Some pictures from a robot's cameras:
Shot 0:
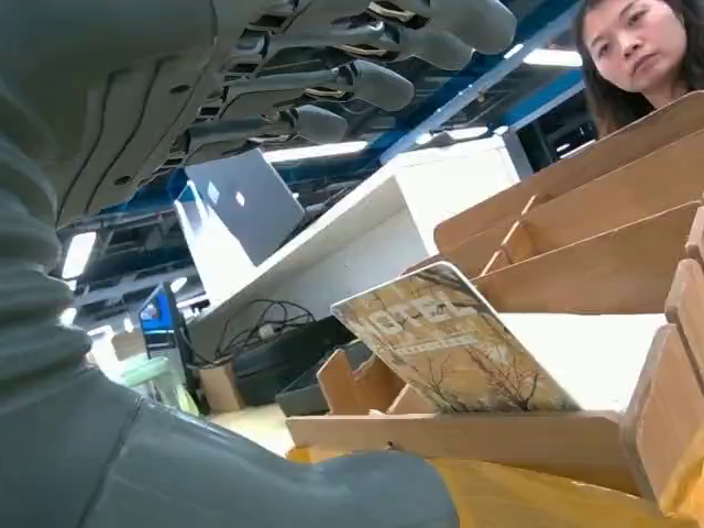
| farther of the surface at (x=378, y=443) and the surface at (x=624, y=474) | The surface at (x=378, y=443) |
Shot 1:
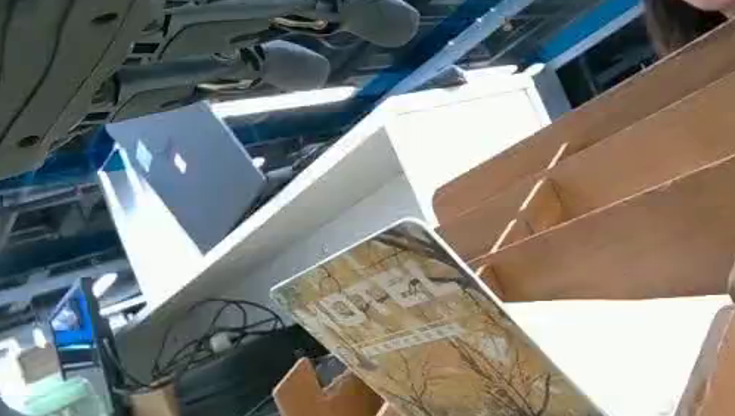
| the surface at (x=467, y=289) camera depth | 3.9 in |
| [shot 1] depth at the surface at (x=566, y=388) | 4.0 in |
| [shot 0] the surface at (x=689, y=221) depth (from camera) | 5.5 in |
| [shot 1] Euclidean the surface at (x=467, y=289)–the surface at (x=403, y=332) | 0.9 in |
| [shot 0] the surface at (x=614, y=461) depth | 3.8 in |
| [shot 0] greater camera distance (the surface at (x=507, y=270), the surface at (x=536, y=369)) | The surface at (x=507, y=270) |
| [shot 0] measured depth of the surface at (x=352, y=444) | 7.7 in |
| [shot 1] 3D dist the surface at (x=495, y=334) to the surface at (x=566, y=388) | 0.6 in |
